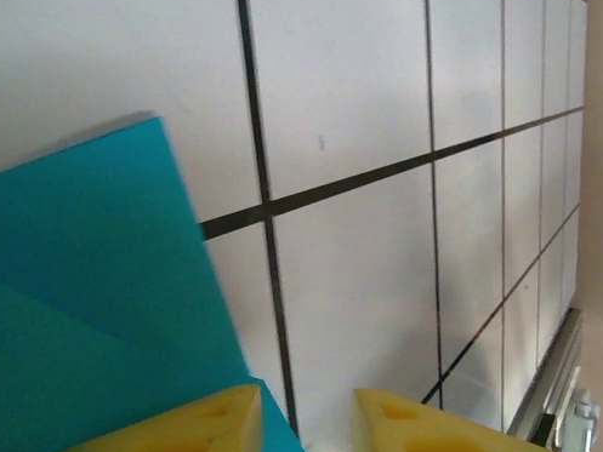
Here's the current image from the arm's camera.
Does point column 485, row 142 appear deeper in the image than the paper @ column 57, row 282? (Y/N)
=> Y
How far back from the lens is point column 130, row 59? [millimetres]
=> 84
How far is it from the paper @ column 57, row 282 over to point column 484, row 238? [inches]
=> 8.9
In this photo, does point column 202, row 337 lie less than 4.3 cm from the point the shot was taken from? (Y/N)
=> N
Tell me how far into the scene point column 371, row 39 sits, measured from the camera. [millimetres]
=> 149
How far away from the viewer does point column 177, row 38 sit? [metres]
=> 0.092
